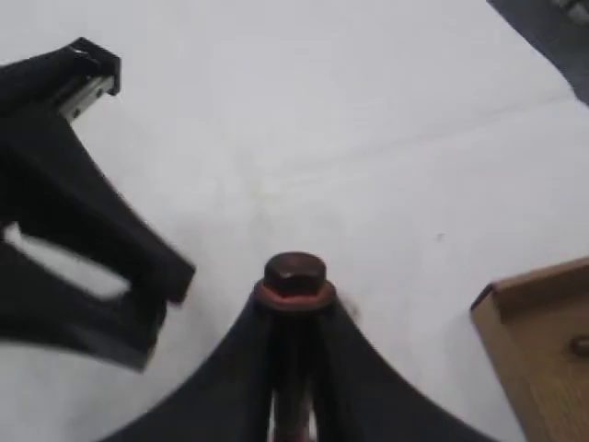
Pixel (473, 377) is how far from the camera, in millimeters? 274 mm
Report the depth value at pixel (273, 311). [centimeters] 10 cm
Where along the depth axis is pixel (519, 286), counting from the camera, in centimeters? 27 cm
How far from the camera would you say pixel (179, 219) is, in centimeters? 33 cm
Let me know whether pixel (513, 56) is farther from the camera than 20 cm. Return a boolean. true
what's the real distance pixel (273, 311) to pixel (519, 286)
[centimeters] 22 cm
